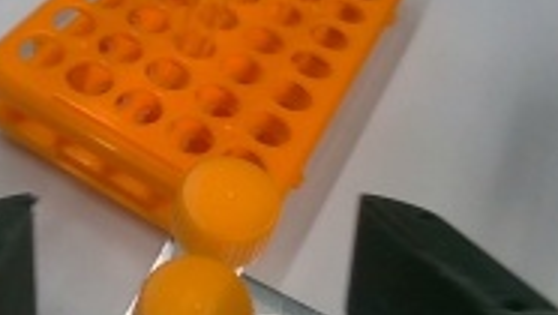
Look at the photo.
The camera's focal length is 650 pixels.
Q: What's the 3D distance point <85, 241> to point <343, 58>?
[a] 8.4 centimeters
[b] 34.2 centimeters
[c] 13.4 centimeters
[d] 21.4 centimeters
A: [c] 13.4 centimeters
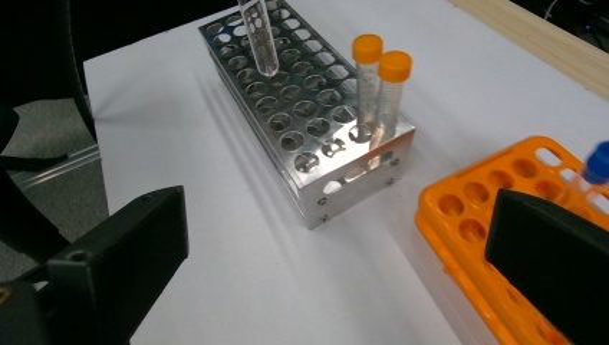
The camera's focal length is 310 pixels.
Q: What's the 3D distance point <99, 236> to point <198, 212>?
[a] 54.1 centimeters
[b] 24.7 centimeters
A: [b] 24.7 centimeters
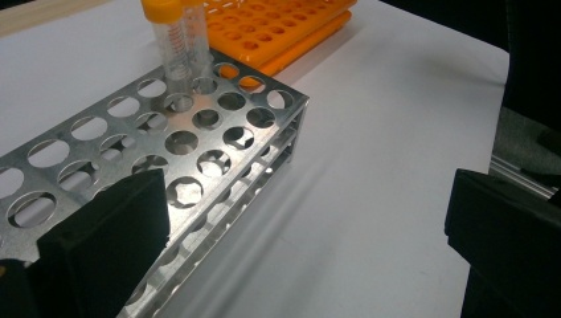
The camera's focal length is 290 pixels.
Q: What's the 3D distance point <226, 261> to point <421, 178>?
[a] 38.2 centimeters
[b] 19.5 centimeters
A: [b] 19.5 centimeters
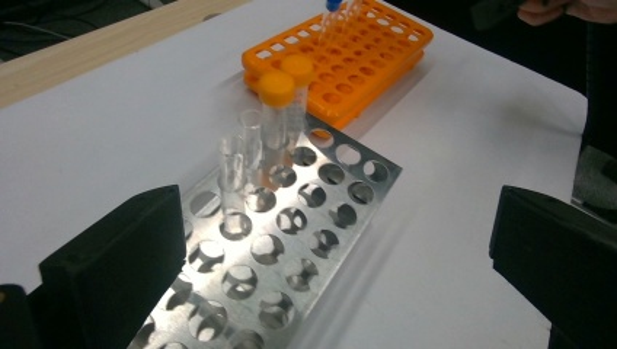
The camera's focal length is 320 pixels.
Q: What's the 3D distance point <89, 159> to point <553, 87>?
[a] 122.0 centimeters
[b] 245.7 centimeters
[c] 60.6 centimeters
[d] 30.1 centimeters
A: [c] 60.6 centimeters
